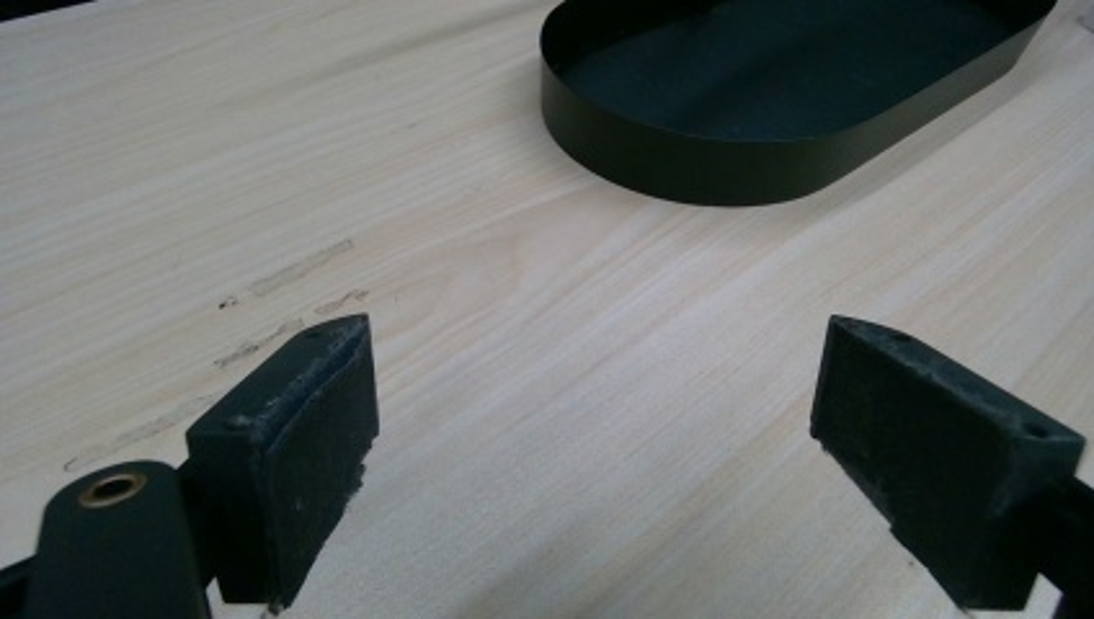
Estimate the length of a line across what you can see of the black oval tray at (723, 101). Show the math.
Real size: about 19.5 cm
Edges: (543, 103), (953, 103)
Size in the image = 953 - 543 = 410 px
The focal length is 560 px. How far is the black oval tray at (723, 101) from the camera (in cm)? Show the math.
Depth = focal length * real size / size in the image = 560 * 19.5 / 410 = 26.6 cm
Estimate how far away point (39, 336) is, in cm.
19.3
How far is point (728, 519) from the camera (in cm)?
15.4
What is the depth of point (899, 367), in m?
0.077
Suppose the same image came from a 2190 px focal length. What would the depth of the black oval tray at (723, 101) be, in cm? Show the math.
Depth = focal length * real size / size in the image = 2190 * 19.5 / 410 = 104.2 cm
